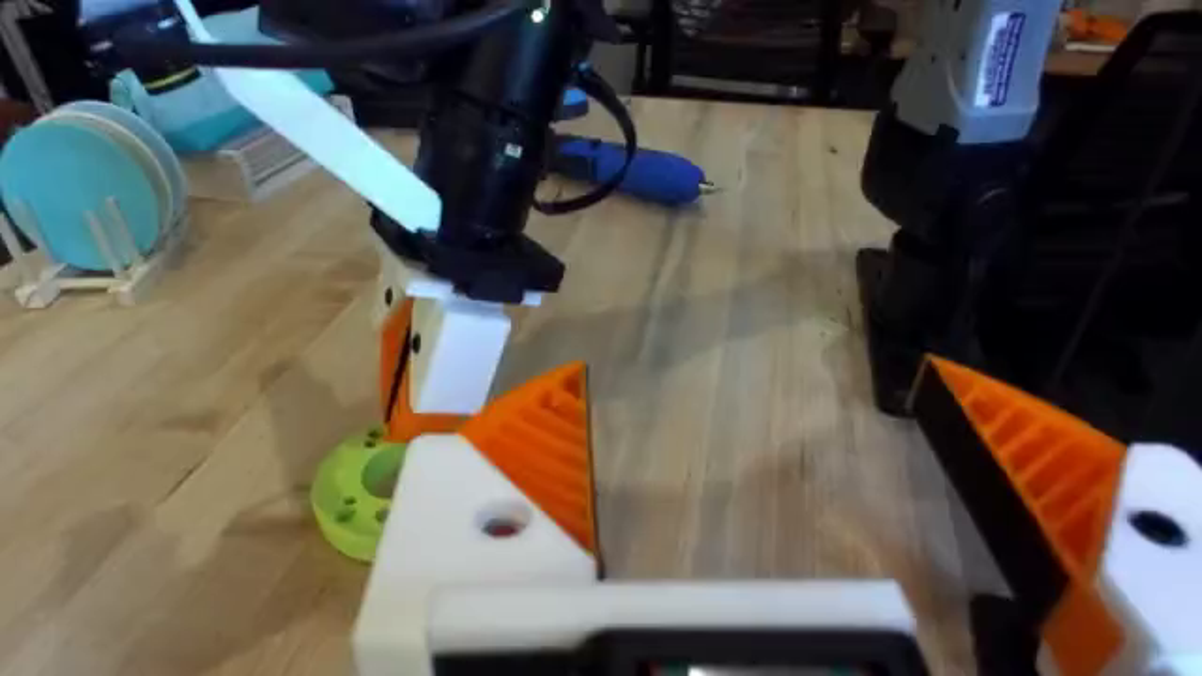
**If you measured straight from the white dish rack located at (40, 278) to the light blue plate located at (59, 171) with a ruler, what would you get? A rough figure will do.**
Approximately 3 inches.

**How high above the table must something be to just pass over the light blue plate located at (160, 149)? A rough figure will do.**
Approximately 5 inches.

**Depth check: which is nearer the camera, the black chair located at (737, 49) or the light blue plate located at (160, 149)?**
The light blue plate.

